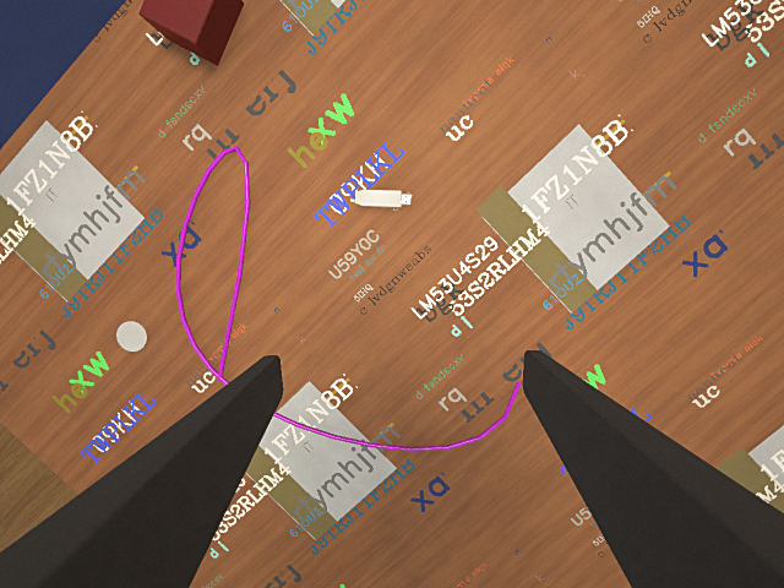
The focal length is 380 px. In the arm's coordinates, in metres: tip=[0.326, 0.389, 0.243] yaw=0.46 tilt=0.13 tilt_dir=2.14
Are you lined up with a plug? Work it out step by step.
Plug: at (382, 199)
Going straight down, the gripper lands at: (403, 301)
Gap right in the image ~ -0.013 m
Gap up in the image ~ 0.076 m
Image right, in the arm's axes = (cos(yaw), sin(yaw)) = (cos(0.46), sin(0.46)) = (0.896, 0.444)
Image up, in the arm's axes = (-sin(yaw), cos(yaw)) = (-0.444, 0.896)
Move = gap right * image right + gap up * image up = -0.013 * (0.896, 0.444) + 0.076 * (-0.444, 0.896) = (-0.045, 0.062) m
Target = tip + move = (0.326, 0.389) + (-0.045, 0.062) = (0.281, 0.451) m
Distance to move = sqrt((-0.045)**2 + 0.062**2) = 0.077 m
Lined up (within 0.02 m)? 0.077 >= 0.02, so no
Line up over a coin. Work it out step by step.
Coin: at (132, 336)
Going straight down, the gripper lands at: (403, 301)
Gap right in the image ~ -0.209 m
Gap up in the image ~ -0.021 m
Image right, in the arm's axes = (cos(yaw), sin(yaw)) = (cos(0.46), sin(0.46)) = (0.896, 0.444)
Image up, in the arm's axes = (-sin(yaw), cos(yaw)) = (-0.444, 0.896)
Move = gap right * image right + gap up * image up = -0.209 * (0.896, 0.444) + (-0.021) * (-0.444, 0.896) = (-0.178, -0.112) m
Target = tip + move = (0.326, 0.389) + (-0.178, -0.112) = (0.148, 0.277) m
Distance to move = sqrt((-0.178)**2 + (-0.112)**2) = 0.210 m
Lined up already (within 0.02 m)? 0.210 >= 0.02, so no
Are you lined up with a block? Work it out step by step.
Block: at (195, 23)
Going straight down, the gripper lands at: (403, 301)
Gap right in the image ~ -0.126 m
Gap up in the image ~ 0.184 m
Image right, in the arm's axes = (cos(yaw), sin(yaw)) = (cos(0.46), sin(0.46)) = (0.896, 0.444)
Image up, in the arm's axes = (-sin(yaw), cos(yaw)) = (-0.444, 0.896)
Move = gap right * image right + gap up * image up = -0.126 * (0.896, 0.444) + 0.184 * (-0.444, 0.896) = (-0.195, 0.109) m
Target = tip + move = (0.326, 0.389) + (-0.195, 0.109) = (0.131, 0.498) m
Distance to move = sqrt((-0.195)**2 + 0.109**2) = 0.223 m
Lined up (within 0.02 m)? 0.223 >= 0.02, so no
